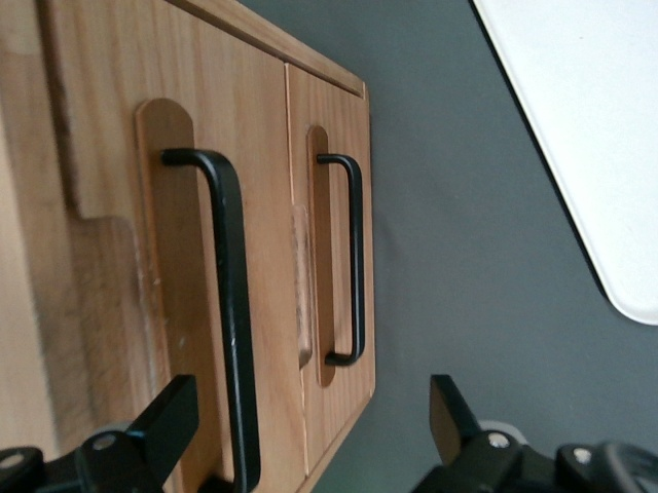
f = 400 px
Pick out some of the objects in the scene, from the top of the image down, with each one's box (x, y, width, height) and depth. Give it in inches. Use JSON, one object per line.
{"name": "wooden cabinet", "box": [0, 0, 374, 492], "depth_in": 5.7}
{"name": "white board", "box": [474, 0, 184, 325], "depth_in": 13.0}

